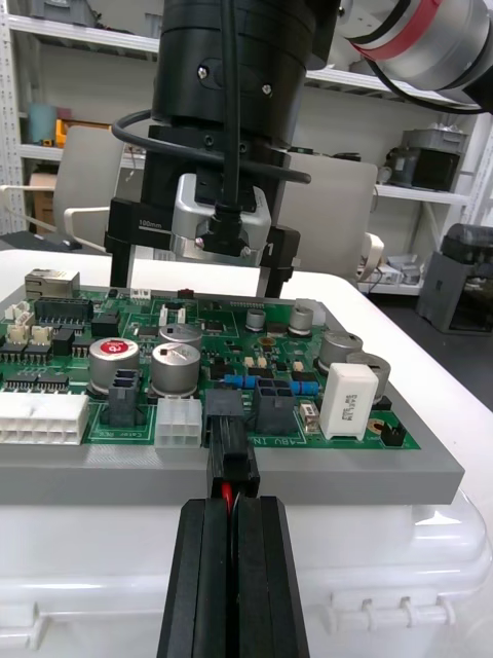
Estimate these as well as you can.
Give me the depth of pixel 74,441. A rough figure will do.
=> 13 cm from the camera.
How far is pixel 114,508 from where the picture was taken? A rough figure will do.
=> About 13 cm from the camera.
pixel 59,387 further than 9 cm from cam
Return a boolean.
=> True
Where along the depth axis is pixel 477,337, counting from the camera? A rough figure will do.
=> Estimated at 256 cm.
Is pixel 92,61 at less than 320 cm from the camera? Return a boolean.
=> True
